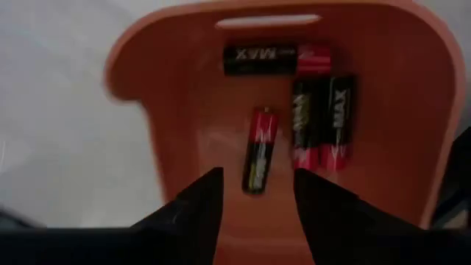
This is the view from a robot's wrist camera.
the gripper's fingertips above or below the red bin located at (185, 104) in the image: below
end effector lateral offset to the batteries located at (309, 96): 0.023 m to the right
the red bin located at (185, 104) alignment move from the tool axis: 0.038 m to the left, 0.027 m up
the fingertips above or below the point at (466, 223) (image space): above
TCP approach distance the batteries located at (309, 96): 0.016 m
